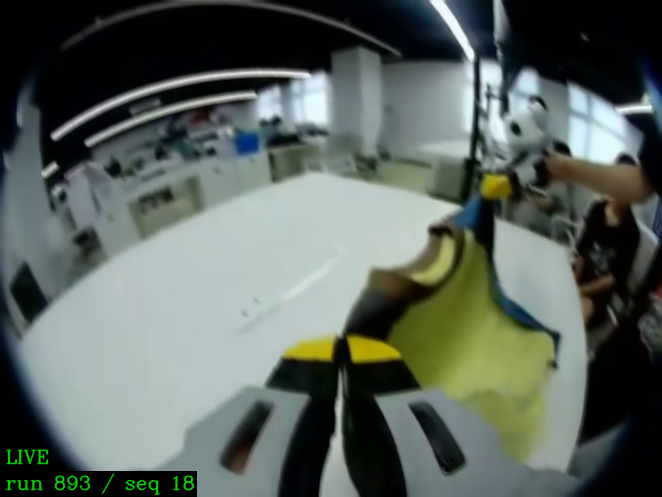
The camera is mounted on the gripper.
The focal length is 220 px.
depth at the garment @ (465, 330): 0.25 m
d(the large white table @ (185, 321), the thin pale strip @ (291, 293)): 0.21 m
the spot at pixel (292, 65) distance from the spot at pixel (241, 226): 5.41 m
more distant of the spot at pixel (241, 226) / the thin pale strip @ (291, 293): The spot at pixel (241, 226)
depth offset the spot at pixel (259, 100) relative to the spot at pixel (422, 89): 1.35 m
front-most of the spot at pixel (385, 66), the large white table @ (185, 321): The large white table @ (185, 321)
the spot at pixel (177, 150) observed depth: 3.82 m
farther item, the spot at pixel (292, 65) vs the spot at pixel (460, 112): The spot at pixel (292, 65)
